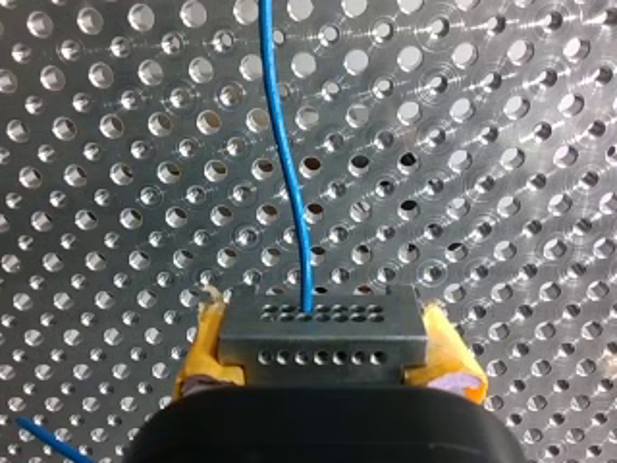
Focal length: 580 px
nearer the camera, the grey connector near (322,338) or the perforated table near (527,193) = the grey connector
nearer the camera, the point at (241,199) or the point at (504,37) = the point at (504,37)
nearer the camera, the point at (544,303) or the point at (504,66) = the point at (504,66)
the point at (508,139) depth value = 23.0 centimetres
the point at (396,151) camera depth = 23.5 centimetres
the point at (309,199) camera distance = 24.5 centimetres
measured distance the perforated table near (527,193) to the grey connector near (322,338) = 15.6 centimetres
